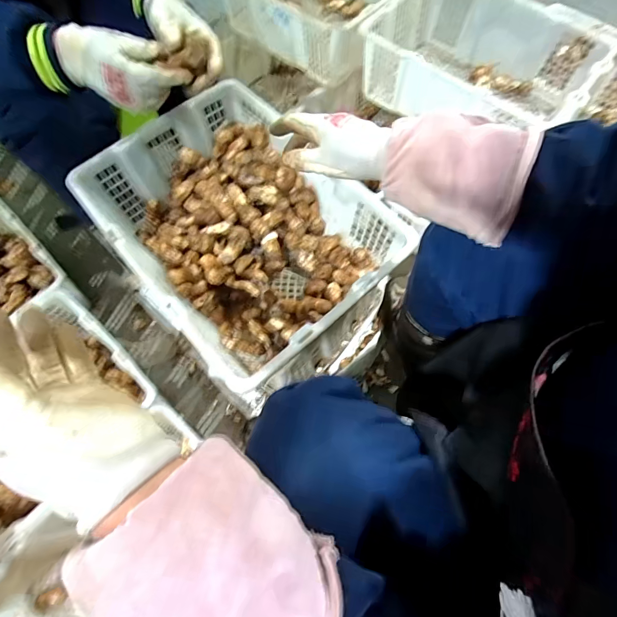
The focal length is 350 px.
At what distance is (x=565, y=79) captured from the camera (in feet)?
2.917

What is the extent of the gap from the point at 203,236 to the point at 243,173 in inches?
6.21

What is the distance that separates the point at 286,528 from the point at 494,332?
0.305m

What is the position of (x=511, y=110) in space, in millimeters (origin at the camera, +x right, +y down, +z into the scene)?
(414, -404, 721)

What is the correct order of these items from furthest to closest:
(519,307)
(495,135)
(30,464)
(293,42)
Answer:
(293,42), (519,307), (495,135), (30,464)

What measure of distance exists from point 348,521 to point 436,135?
352 mm

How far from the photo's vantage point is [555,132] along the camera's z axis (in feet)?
1.069

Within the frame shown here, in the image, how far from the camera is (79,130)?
614mm

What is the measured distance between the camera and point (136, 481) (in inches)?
8.19

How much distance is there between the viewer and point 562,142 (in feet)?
1.019

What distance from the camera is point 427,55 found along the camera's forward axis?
3.355 feet

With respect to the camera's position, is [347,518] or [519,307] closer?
[347,518]

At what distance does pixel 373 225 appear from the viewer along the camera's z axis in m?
0.591

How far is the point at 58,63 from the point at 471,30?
3.197ft

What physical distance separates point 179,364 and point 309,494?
2.157 ft

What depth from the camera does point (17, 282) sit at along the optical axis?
0.815m

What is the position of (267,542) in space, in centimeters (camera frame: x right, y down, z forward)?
(-2.4, 13.8, 20.8)

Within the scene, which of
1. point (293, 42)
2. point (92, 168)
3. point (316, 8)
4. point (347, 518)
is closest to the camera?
point (347, 518)

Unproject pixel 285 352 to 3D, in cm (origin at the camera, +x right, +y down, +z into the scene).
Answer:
(-3.0, 5.9, 46.8)

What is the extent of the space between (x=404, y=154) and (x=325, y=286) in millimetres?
312

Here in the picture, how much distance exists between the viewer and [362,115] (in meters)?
1.135

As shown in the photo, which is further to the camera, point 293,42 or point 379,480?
point 293,42

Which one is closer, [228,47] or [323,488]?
[323,488]
